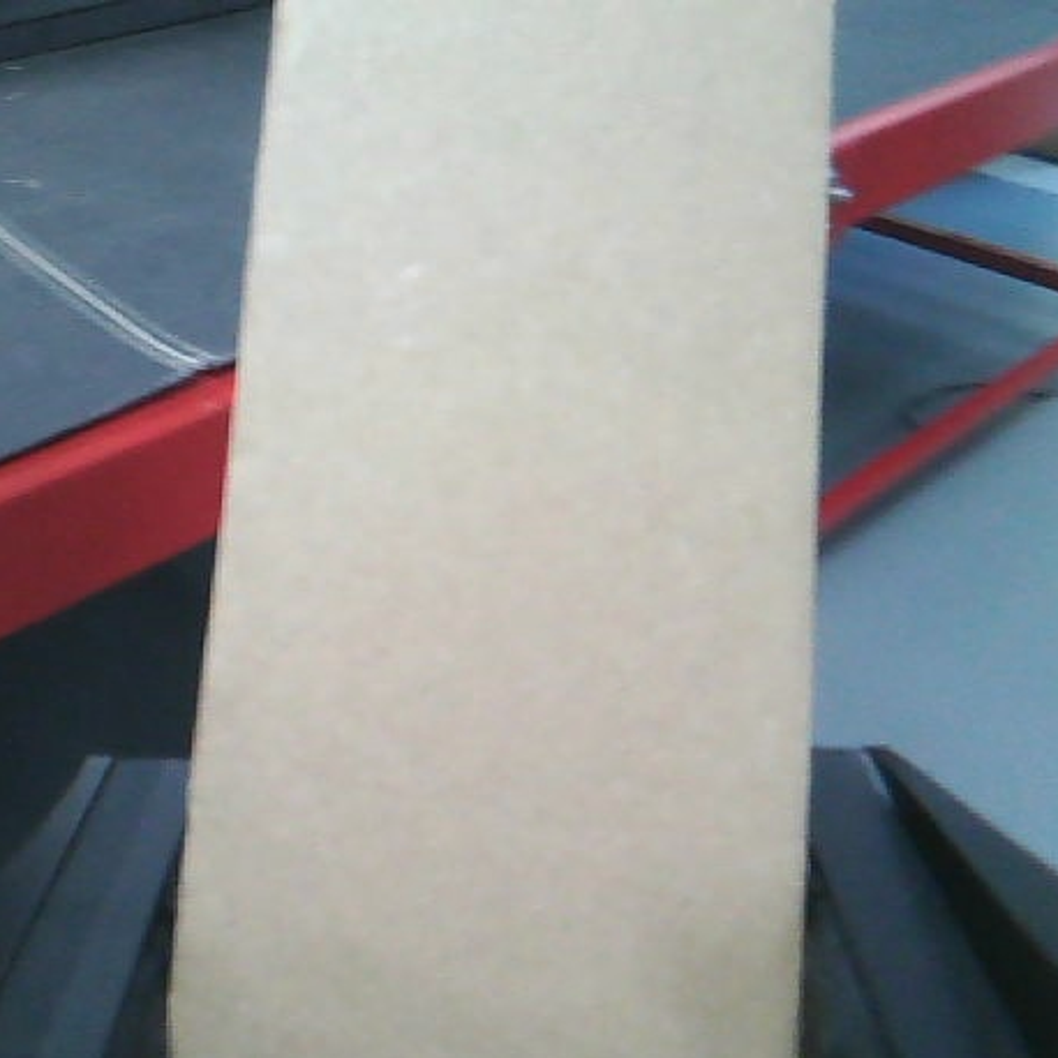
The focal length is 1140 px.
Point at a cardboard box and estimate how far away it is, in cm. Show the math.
Position in the image: (520, 463)
Edge pixels: (219, 544), (814, 565)
Span in the image = sqrt((814 - 219)**2 + (565 - 544)**2) = 595 px
Actual span ~ 4.8 cm
Depth = focal length * actual span / span in the image = 1140 * 4.8 / 595 = 9.2 cm
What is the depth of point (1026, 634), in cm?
161.7
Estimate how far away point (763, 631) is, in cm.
9.0
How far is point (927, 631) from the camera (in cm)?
163.3
